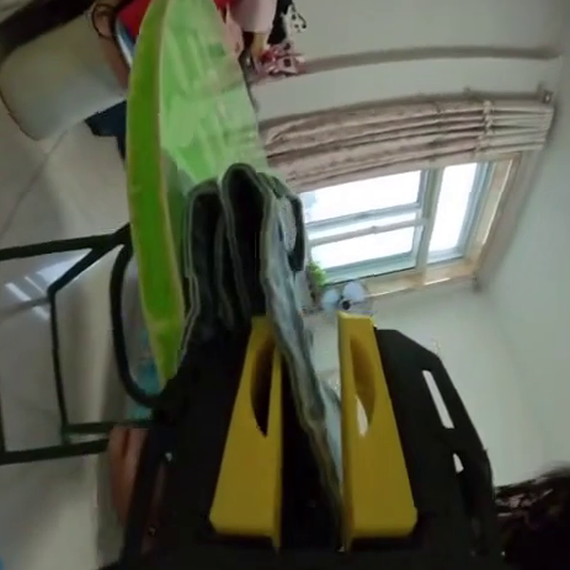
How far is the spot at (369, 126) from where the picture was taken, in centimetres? About 220.9 centimetres.
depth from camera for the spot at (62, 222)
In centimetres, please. 135.1 centimetres or so.
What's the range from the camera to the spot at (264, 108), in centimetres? 219.1 centimetres.
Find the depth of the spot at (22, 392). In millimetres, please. I'd say 943 millimetres.
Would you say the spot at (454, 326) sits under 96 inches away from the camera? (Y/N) N
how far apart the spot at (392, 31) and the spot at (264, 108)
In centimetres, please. Roughly 102.0 centimetres in a straight line.
